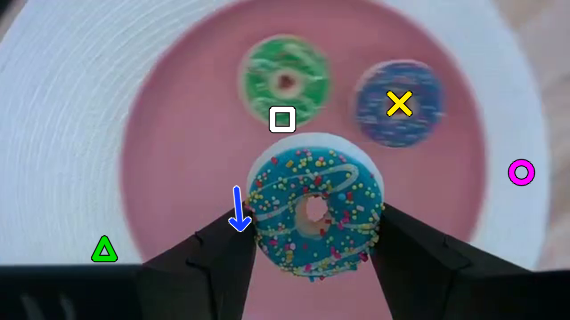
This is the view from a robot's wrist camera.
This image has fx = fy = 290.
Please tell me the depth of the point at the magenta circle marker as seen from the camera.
0.189 m
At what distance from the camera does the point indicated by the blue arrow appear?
0.079 m
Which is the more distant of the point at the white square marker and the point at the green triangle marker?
The point at the green triangle marker
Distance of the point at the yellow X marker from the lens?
0.157 m
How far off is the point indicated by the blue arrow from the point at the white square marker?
0.090 m
